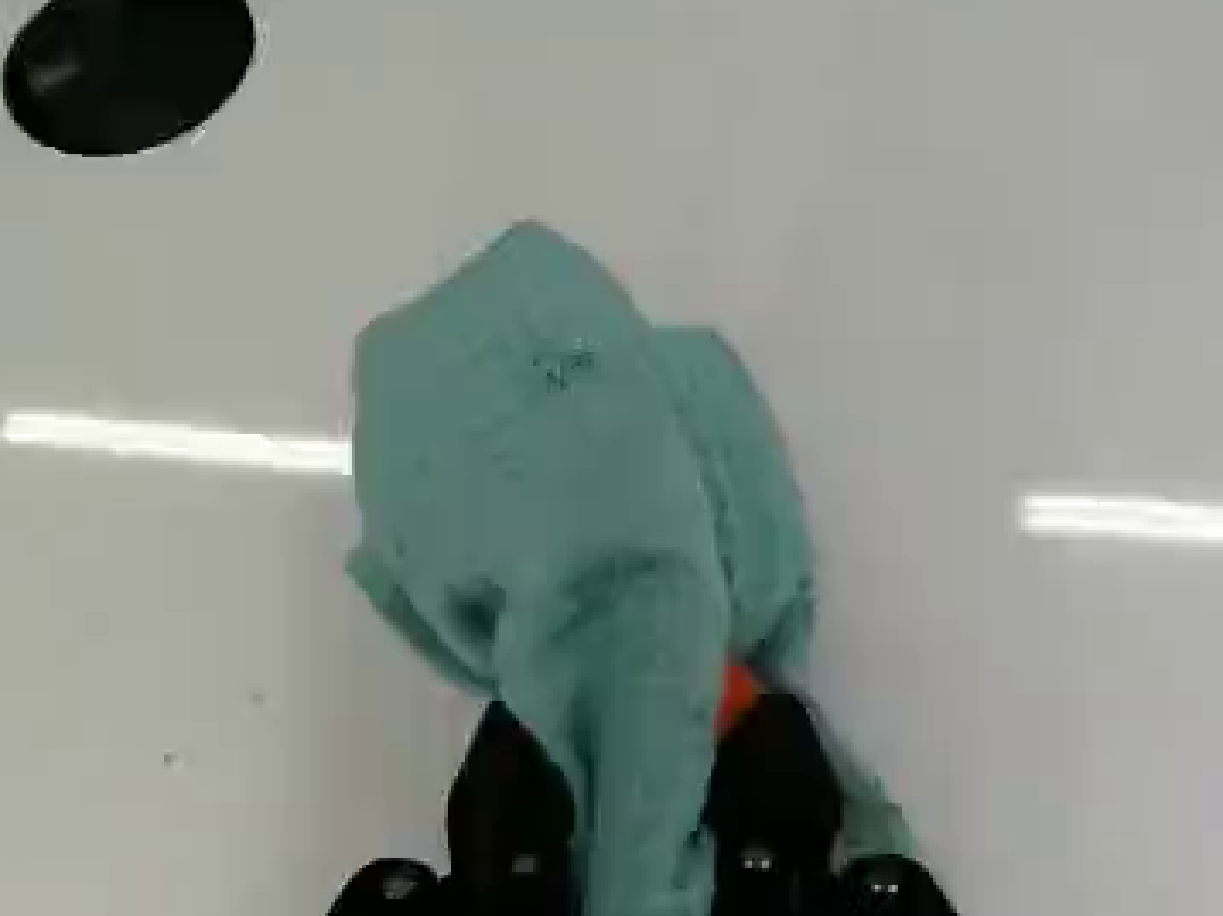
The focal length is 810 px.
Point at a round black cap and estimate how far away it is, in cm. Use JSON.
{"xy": [128, 59], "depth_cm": 27.6}
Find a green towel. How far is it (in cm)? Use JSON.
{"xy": [565, 452], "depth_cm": 13.4}
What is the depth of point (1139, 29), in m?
0.266
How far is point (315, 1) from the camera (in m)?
0.281
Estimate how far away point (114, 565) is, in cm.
21.8
